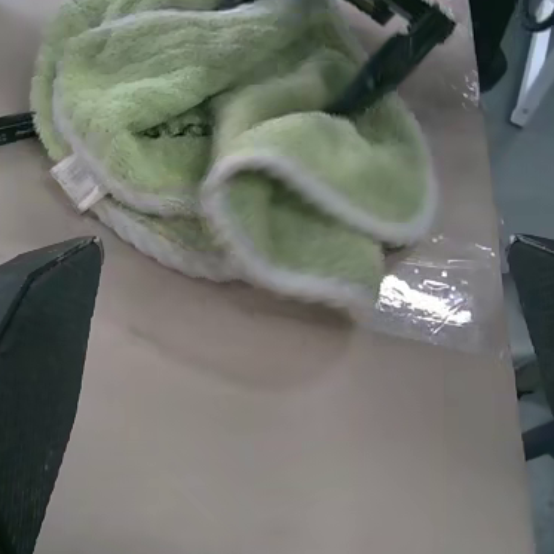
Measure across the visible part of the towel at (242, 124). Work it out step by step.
Actual size: about 17.9 cm
Opposite edges: (34, 80), (432, 165)
Apparent size = sqrt((432 - 34)^2 + (165 - 80)^2) = 407 px
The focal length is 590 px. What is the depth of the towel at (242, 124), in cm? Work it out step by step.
Distance = focal length * actual size / apparent size = 590 * 17.9 / 407 = 25.9 cm
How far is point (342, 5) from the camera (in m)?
0.353
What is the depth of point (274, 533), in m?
0.168
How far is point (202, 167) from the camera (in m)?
0.240
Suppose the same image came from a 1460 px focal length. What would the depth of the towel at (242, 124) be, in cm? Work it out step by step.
Distance = focal length * actual size / apparent size = 1460 * 17.9 / 407 = 64.2 cm
